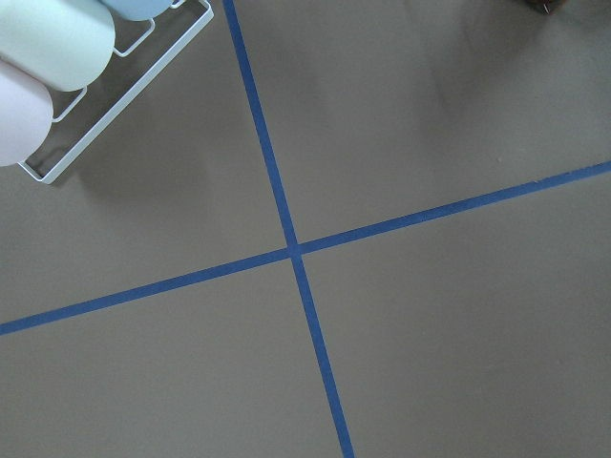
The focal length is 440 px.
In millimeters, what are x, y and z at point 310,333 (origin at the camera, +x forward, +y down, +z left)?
(403, 93, -4)

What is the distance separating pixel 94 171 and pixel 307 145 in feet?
0.657

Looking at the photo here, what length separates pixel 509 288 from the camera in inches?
15.99

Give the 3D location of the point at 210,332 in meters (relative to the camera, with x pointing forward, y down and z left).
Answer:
(0.403, 0.092, 0.087)

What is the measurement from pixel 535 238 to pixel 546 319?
0.245 ft

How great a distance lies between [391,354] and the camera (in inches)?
15.84

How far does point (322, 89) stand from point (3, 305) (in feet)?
1.167

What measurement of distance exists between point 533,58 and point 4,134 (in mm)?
451

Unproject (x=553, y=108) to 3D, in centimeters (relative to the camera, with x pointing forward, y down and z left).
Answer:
(41.7, -11.6, -23.3)

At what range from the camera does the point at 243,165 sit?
0.413m

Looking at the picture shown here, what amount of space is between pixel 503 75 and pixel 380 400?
0.323 m

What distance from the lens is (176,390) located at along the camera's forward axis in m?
0.400

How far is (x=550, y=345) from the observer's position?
1.321 ft

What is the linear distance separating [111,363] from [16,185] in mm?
187

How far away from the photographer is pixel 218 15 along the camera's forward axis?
423 mm

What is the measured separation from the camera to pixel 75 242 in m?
0.409

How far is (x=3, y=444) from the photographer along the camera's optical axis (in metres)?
0.397

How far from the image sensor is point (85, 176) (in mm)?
413
